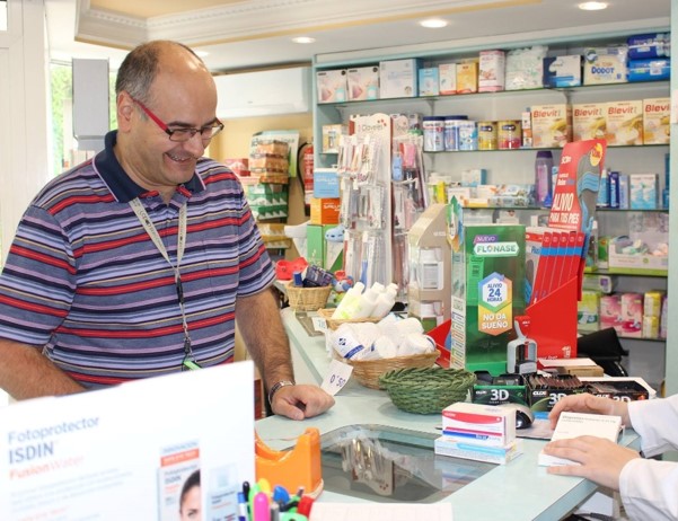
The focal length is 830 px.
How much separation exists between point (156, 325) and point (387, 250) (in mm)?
1972

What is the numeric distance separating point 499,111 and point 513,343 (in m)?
4.37

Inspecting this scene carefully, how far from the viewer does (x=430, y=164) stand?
22.5 ft

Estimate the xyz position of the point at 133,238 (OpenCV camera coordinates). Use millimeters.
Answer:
(-516, -55, 2076)

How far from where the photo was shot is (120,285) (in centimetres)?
204

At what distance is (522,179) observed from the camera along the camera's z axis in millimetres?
6465

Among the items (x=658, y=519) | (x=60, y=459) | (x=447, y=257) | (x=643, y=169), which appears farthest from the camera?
(x=643, y=169)

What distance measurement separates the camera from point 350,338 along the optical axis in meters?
2.51

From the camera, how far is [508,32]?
241 inches

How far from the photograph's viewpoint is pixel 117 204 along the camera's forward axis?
2070 mm

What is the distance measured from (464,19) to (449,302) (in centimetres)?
336

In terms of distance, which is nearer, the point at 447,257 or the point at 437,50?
the point at 447,257

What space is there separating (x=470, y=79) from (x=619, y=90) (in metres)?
1.09

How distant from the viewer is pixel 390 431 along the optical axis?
2074 millimetres

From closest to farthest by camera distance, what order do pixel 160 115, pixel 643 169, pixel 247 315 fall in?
1. pixel 160 115
2. pixel 247 315
3. pixel 643 169

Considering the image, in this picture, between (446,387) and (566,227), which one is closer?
(446,387)

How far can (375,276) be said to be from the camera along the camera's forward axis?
13.0ft

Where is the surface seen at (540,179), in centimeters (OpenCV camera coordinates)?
(146, -59, 600)

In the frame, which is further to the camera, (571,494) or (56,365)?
(56,365)

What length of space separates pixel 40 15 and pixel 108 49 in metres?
1.68

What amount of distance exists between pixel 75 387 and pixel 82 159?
2.90 metres

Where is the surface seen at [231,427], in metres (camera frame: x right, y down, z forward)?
(-0.13, 0.20, 1.00)

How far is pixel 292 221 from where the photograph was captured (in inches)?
327
